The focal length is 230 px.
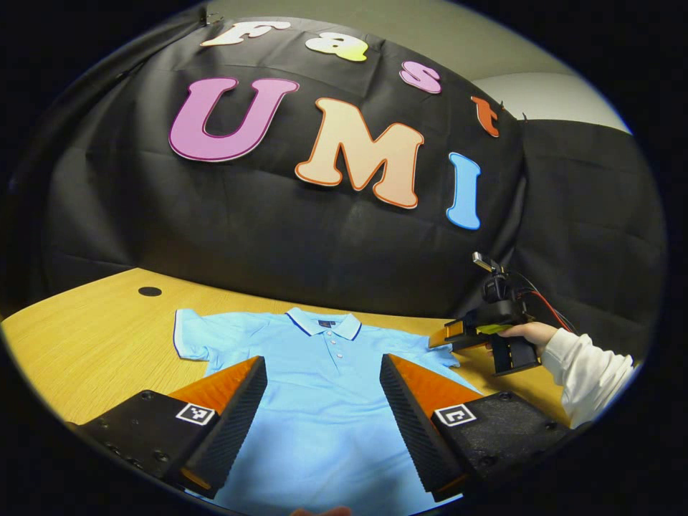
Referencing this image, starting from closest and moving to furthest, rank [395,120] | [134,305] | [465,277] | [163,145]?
[134,305], [163,145], [395,120], [465,277]

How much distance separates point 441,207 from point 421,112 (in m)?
0.36

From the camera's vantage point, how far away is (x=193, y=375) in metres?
0.19

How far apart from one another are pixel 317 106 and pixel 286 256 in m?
0.46

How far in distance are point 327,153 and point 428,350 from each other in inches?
21.67

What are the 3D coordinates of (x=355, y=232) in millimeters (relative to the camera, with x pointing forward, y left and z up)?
(575, -29, 73)

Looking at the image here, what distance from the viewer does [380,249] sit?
599 mm

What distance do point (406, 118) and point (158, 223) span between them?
2.538ft

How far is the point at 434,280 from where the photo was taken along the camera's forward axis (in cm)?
65.6

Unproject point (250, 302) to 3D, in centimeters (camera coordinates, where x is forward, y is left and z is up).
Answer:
(48.9, 21.5, -11.8)

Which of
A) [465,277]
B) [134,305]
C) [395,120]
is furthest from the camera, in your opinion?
[465,277]

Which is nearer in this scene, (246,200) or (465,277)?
(246,200)

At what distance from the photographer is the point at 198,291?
1.499 feet

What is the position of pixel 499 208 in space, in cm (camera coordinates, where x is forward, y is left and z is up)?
(68.7, -57.8, 21.0)

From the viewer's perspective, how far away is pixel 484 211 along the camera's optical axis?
2.185 feet

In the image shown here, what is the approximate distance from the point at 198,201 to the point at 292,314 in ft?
1.23

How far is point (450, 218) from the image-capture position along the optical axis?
634 mm

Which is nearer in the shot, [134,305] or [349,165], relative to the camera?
[134,305]

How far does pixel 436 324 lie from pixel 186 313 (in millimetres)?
644

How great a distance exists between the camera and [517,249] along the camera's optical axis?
0.74 metres

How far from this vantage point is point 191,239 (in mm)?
470

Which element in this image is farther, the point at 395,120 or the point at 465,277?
the point at 465,277

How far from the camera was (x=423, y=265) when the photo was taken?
63.8cm
